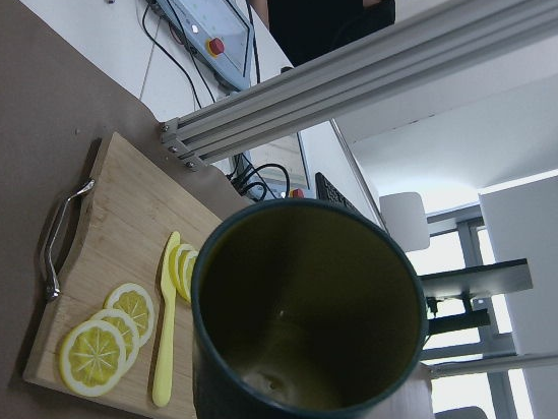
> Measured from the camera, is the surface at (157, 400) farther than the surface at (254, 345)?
Yes
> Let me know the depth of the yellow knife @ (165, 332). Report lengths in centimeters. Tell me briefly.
It's about 45.0 centimetres away.
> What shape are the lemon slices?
The lemon slices are round.
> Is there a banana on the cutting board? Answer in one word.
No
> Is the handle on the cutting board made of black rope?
No, it's shiny metal.
